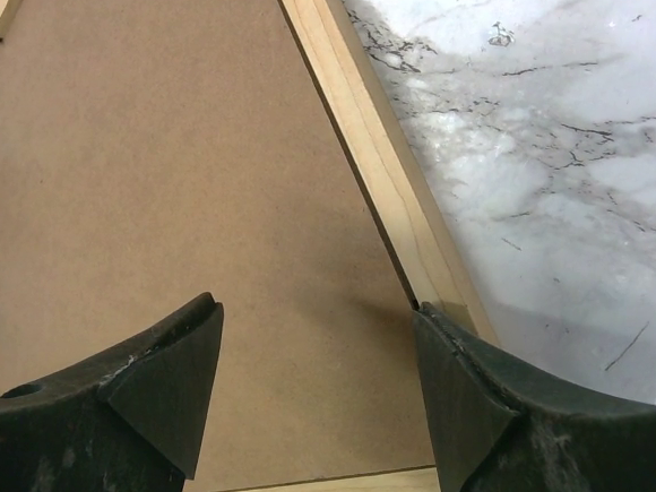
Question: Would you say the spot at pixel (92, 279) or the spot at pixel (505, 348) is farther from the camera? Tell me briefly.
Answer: The spot at pixel (92, 279), by depth.

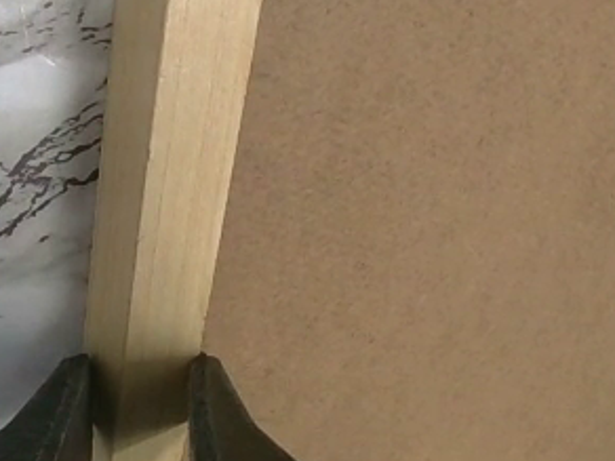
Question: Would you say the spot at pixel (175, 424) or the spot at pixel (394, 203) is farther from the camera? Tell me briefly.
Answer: The spot at pixel (394, 203), by depth.

